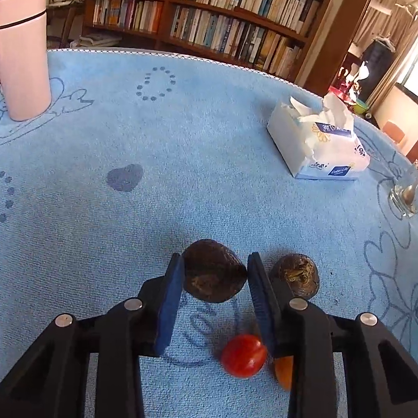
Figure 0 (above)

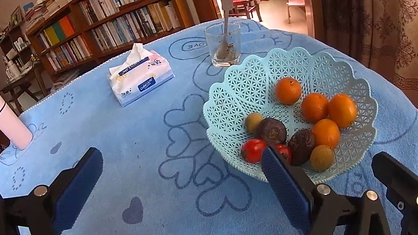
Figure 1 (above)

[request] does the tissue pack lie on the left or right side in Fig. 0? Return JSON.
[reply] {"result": "right"}
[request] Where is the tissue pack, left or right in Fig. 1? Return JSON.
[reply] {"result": "left"}
